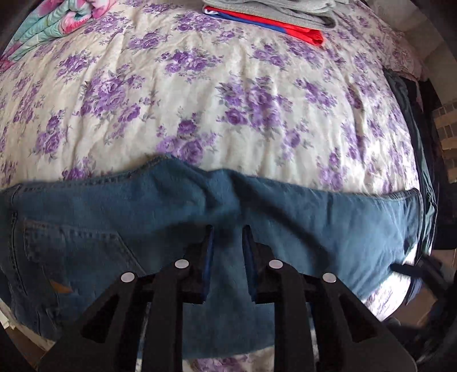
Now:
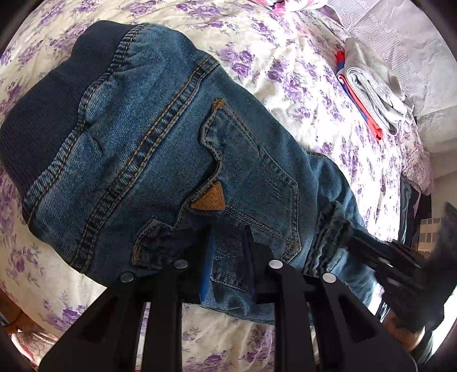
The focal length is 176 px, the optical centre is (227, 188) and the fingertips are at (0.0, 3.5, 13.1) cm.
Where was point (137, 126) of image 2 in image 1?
out of view
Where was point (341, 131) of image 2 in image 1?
[216, 78]
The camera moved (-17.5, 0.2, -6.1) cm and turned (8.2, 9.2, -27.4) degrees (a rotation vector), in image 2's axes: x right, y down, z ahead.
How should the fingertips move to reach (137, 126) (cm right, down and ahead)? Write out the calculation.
In image 1: out of view, so can't triangulate
Estimated depth ≈ 7.0 cm
Right of the camera ≈ -4.2 cm
Down from the camera ≈ -2.9 cm
Offset = (right, down, depth) - fingertips = (-4.2, -2.9, 7.0) - (0.0, 3.5, 13.1) = (-4.2, -6.4, -6.1) cm
If I closed now, would that point be between the fingertips? no
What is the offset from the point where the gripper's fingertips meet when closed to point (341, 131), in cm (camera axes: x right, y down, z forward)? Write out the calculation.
In image 1: (216, 78)
Lens distortion: too large to triangulate
Estimated depth ≈ 22.7 cm
Right of the camera ≈ 18.2 cm
Down from the camera ≈ -9.0 cm
Offset = (right, down, depth) - fingertips = (18.2, -9.0, 22.7) - (0.0, 3.5, 13.1) = (18.2, -12.5, 9.6) cm
If I closed now, would that point be between the fingertips? no
